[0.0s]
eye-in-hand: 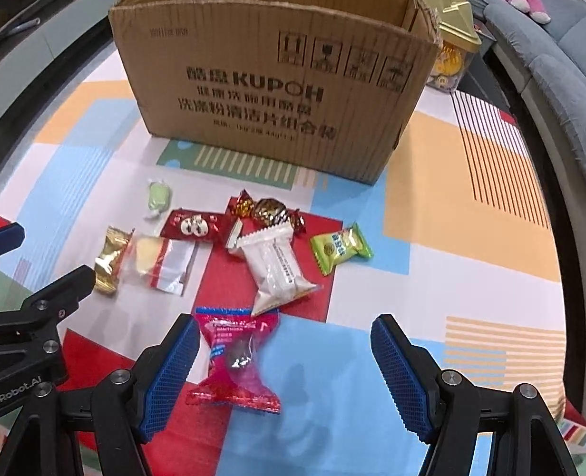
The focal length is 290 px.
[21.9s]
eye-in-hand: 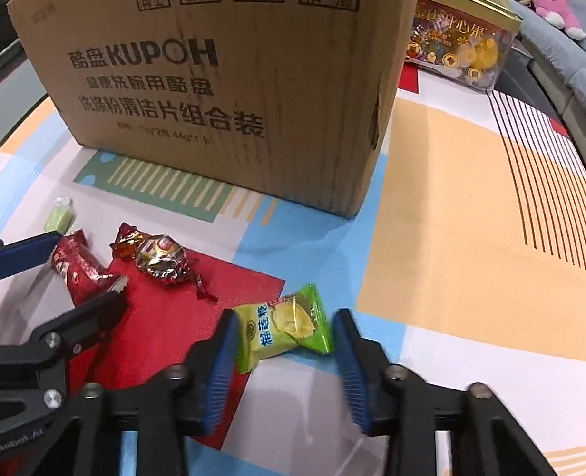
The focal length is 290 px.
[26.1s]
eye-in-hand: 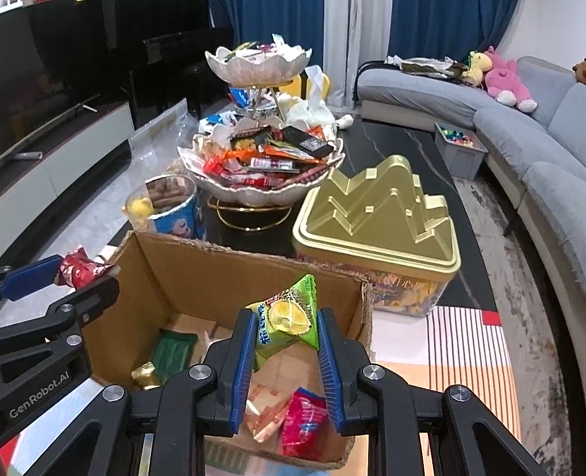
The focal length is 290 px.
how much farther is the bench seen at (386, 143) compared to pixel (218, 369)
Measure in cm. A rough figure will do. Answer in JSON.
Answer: {"value_cm": 71}
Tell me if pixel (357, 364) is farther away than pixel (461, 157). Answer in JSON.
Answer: {"value": false}
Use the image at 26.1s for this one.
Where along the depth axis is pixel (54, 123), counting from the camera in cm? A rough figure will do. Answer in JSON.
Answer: {"value_cm": 111}
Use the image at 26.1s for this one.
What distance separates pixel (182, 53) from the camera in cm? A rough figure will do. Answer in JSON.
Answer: {"value_cm": 151}
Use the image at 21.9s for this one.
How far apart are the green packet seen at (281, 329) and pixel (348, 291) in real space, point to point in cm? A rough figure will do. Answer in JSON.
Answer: {"value_cm": 4}
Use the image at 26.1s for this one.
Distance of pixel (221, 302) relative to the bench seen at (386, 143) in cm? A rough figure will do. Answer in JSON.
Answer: {"value_cm": 69}
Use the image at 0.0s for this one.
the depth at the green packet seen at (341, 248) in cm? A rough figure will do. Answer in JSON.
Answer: {"value_cm": 21}
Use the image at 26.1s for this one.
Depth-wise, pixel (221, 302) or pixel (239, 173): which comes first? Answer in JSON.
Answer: {"value": "pixel (221, 302)"}
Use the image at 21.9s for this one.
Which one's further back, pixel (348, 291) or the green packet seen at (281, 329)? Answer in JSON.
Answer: {"value": "pixel (348, 291)"}
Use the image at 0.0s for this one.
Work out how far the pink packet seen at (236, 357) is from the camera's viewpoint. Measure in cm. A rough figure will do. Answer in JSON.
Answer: {"value_cm": 16}
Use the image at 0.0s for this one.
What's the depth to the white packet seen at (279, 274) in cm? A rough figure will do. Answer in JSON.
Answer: {"value_cm": 19}
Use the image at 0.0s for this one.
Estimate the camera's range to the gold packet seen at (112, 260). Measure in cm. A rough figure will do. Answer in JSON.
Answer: {"value_cm": 20}
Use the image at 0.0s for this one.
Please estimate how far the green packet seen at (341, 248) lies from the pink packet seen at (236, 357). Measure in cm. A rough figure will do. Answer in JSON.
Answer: {"value_cm": 11}
